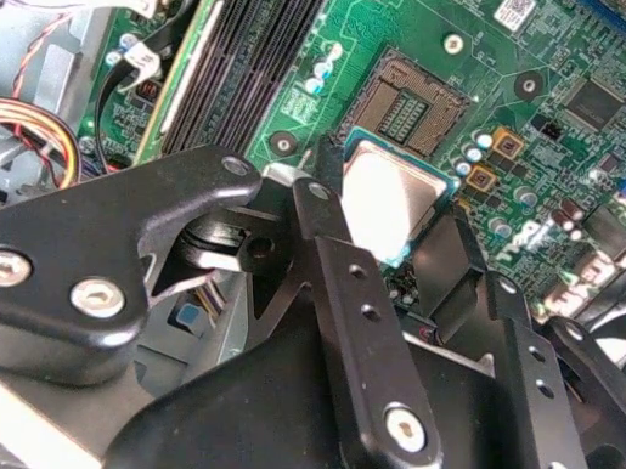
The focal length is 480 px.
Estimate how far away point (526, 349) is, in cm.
9.5
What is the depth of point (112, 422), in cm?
6.0
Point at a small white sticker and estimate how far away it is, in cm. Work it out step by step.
Position in the image: (512, 9)
Opposite edges: (502, 0), (527, 19)
Size in the image = sqrt((527 - 502)^2 + (19 - 0)^2) = 31 px
True size: about 1.3 cm
Distance = focal length * true size / size in the image = 480 * 1.3 / 31 = 20.1 cm
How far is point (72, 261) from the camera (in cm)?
6.6
